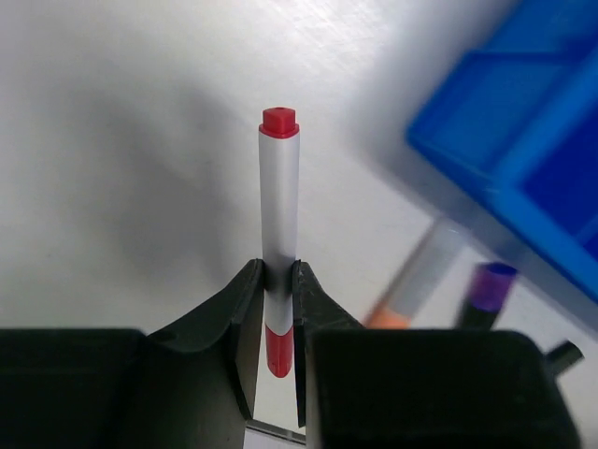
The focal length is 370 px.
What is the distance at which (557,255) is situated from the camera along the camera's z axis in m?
0.155

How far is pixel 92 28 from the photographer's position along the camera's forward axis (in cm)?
15.7

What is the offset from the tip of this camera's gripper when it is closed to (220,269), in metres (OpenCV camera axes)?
(-0.039, 0.009, 0.077)

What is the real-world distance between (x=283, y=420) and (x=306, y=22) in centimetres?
29.2

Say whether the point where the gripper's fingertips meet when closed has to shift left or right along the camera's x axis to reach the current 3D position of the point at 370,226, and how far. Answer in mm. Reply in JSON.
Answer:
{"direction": "right", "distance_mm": 55}

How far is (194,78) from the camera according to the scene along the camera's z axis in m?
0.174

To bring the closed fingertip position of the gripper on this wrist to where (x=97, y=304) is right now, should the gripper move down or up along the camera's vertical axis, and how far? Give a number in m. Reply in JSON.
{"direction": "down", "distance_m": 0.030}

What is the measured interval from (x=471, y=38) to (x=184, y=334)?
20.1 cm

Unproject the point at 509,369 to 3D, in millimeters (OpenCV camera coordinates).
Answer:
(19, 12, 31)

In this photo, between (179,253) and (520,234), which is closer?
(520,234)

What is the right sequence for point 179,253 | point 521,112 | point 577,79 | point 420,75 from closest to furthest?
point 577,79 < point 521,112 < point 420,75 < point 179,253

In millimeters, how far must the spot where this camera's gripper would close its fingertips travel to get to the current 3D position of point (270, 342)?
36

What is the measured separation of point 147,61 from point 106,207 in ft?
0.256

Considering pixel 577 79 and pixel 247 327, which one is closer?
pixel 247 327

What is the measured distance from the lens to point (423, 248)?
0.244 metres

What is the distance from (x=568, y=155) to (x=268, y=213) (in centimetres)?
20.6

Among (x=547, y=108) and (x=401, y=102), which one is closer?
(x=547, y=108)

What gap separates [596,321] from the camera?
1.059 ft

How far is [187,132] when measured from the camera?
0.606ft

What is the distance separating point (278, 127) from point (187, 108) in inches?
3.57

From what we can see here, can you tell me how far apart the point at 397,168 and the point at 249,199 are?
8.9cm

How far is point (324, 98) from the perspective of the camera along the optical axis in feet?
0.621

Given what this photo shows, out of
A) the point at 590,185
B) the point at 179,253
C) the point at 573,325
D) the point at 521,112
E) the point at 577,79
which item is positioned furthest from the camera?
the point at 573,325

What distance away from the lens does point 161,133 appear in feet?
0.599

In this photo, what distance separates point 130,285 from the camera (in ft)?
0.721

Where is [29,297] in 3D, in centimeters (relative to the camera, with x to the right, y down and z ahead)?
(-15.3, 4.1, 21.1)

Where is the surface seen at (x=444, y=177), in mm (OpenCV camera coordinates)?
(94, -31, 225)
